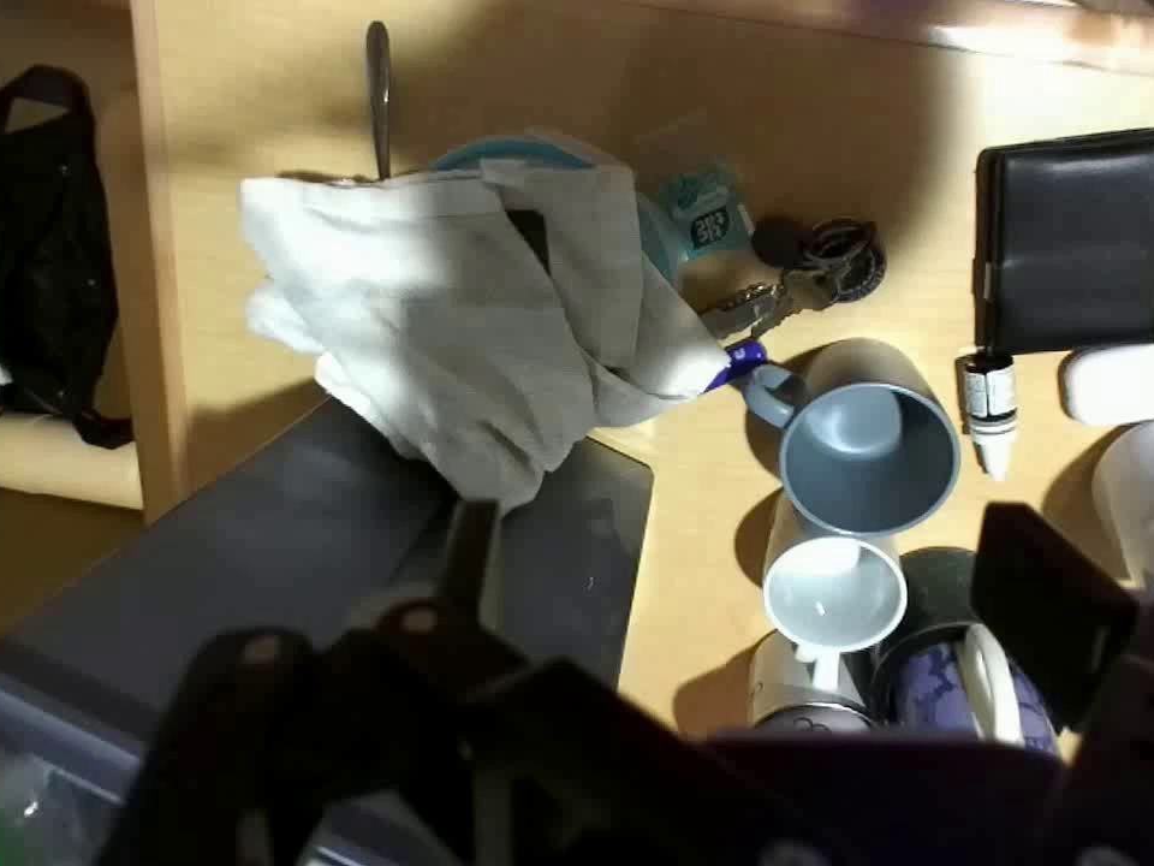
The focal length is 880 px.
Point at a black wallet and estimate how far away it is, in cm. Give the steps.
Location: (1077, 194)
Opposite edges: (1078, 137), (1078, 348)
Span in the image = 348 - 137 = 211 px
Real span ≈ 10.8 cm
Distance = focal length · real span / span in the image = 880 · 10.8 / 211 = 45.0 cm
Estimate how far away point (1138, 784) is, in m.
0.08
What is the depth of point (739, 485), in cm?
56.9
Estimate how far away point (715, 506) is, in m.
0.58
